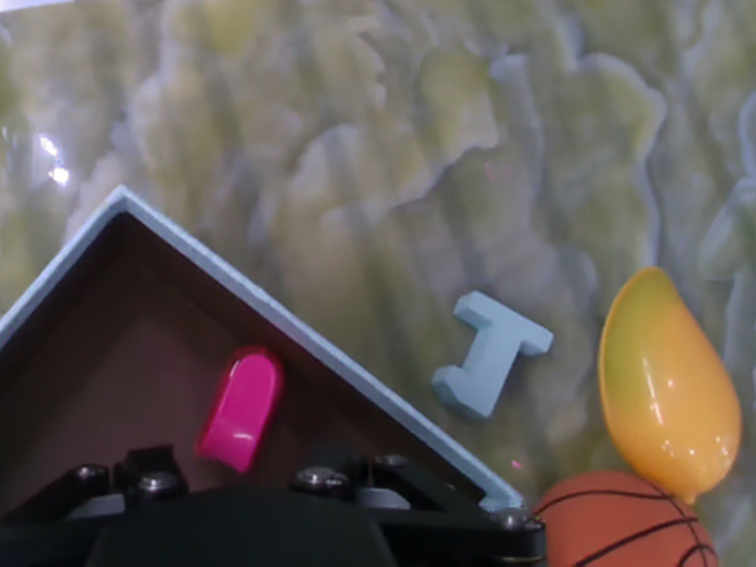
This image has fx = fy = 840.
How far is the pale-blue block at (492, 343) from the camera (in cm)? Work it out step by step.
True span ≈ 4.2 cm
Edges: (457, 406), (512, 309)
Span in the image = √((512 - 457)² + (406 - 309)²) = 112 px
Distance = focal length × true span / span in the image = 840 × 4.2 / 112 = 31.5 cm
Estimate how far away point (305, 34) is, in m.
0.342
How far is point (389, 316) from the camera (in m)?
0.317
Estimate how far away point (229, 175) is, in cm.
32.2
